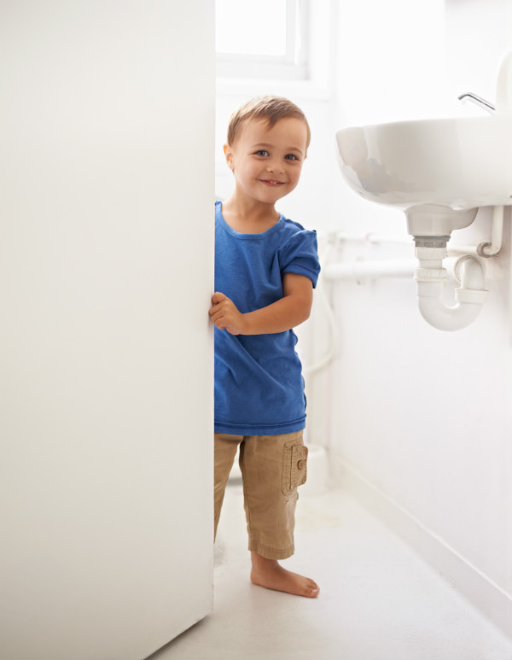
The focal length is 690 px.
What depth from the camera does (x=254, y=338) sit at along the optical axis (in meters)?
1.25

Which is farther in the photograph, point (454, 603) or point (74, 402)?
point (454, 603)

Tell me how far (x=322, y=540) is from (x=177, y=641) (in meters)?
0.51

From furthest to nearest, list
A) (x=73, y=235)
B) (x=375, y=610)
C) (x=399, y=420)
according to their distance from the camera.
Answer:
(x=399, y=420), (x=375, y=610), (x=73, y=235)

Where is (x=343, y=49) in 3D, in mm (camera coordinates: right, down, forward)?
(242, -774, 1910)

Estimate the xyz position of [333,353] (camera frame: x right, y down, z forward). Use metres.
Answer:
(0.22, 0.07, 1.95)

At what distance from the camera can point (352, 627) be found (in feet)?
3.93

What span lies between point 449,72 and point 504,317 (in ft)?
1.70

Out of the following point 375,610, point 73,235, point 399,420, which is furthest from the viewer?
point 399,420

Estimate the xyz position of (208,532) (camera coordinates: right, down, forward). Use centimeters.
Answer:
(-8, 34, 116)

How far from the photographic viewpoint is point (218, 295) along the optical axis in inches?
44.3

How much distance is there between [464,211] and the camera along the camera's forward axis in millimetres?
1182

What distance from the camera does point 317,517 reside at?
1.69 metres

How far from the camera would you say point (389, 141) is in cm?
101

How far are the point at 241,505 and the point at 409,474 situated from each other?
450mm

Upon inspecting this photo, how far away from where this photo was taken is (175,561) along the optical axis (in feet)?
3.60

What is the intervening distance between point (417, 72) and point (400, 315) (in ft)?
1.76

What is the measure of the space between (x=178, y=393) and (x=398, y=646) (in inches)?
21.9

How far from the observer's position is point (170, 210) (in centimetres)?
101

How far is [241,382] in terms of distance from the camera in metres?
1.24

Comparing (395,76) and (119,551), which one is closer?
(119,551)

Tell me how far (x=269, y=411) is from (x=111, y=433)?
36 centimetres

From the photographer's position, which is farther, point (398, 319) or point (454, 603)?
point (398, 319)
